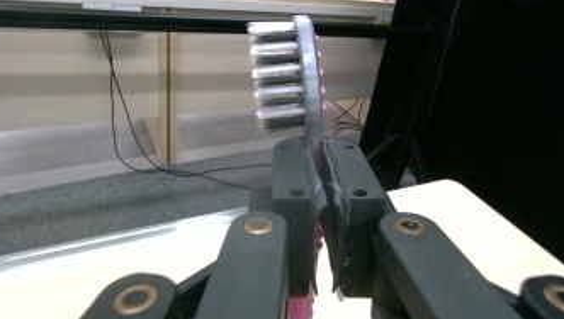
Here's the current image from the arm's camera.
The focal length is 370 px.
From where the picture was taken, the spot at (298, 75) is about 4.0 inches away.
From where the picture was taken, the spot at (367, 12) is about 62.7 inches away.
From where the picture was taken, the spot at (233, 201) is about 59.4 inches away.
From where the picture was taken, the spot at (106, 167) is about 59.7 inches away.
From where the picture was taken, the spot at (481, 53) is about 51.2 inches away.
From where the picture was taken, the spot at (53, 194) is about 54.0 inches away.
